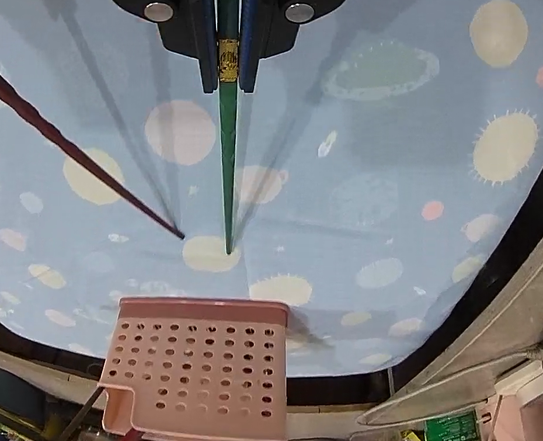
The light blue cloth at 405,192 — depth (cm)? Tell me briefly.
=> Maybe 26.0 centimetres.
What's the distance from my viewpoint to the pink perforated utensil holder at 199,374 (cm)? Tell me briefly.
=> The camera is 31.0 centimetres from the pink perforated utensil holder at 199,374.
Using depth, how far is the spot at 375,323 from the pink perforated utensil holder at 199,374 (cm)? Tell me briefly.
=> Estimated: 21.0 centimetres.
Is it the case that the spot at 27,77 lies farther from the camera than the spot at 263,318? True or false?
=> false
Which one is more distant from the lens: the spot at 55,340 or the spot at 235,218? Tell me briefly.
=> It's the spot at 55,340.
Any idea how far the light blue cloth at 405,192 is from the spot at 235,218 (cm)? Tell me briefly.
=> About 13.3 centimetres, straight-line.
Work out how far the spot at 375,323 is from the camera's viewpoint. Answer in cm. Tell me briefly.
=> The camera is 40.3 centimetres from the spot at 375,323.
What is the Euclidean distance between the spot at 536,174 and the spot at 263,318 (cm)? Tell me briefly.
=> Estimated: 29.4 centimetres.
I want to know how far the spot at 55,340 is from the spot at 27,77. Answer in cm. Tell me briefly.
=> Just about 46.8 centimetres.
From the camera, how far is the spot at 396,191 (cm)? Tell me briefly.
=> Approximately 25.9 centimetres.
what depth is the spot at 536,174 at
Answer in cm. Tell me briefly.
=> Around 24.8 centimetres.
